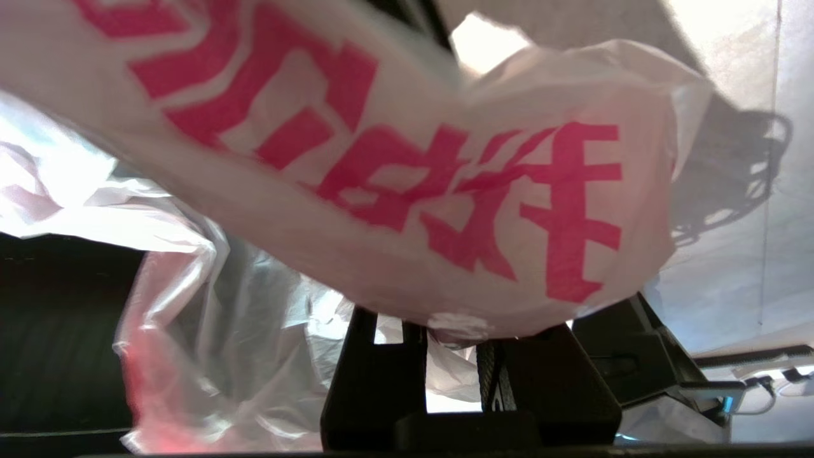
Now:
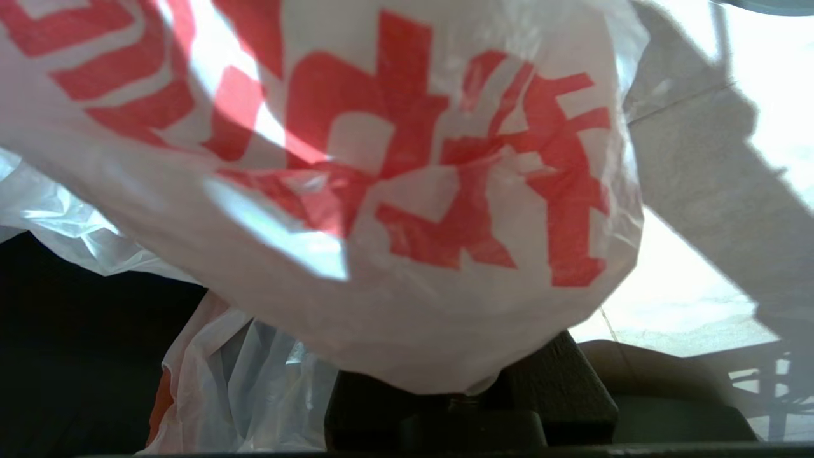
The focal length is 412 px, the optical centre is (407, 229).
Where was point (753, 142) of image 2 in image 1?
out of view
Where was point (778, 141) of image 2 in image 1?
out of view
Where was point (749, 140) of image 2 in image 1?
out of view
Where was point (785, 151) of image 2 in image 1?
out of view
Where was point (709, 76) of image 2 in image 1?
out of view
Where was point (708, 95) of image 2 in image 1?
out of view
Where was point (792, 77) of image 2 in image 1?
out of view
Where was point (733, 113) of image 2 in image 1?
out of view
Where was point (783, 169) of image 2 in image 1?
out of view
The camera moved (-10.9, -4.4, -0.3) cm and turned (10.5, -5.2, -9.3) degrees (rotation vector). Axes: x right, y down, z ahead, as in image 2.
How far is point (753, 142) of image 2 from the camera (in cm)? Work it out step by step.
Same point in image 1: out of view, so can't triangulate
Depth by eye ≈ 31.2 cm
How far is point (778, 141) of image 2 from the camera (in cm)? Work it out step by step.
Same point in image 1: out of view, so can't triangulate
Depth by eye ≈ 30.9 cm
